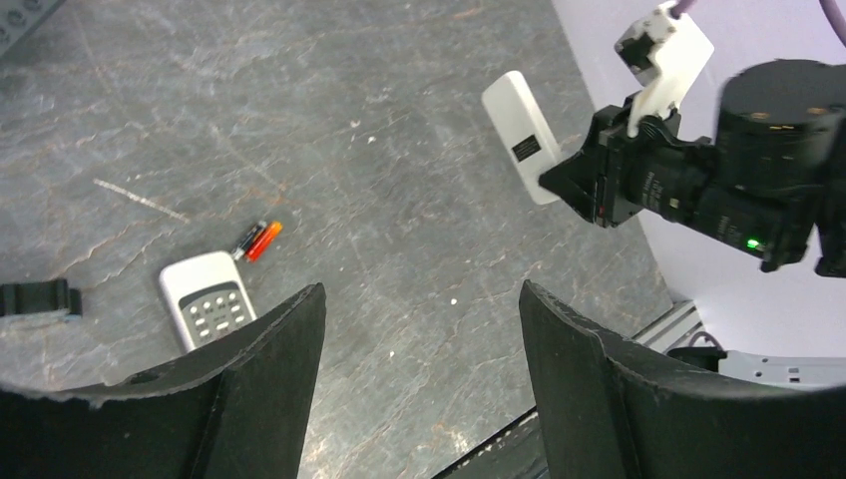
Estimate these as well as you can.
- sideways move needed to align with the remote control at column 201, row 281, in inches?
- Left 6.9 in.
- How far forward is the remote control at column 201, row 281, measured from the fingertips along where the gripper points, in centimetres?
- Around 10.7 cm.
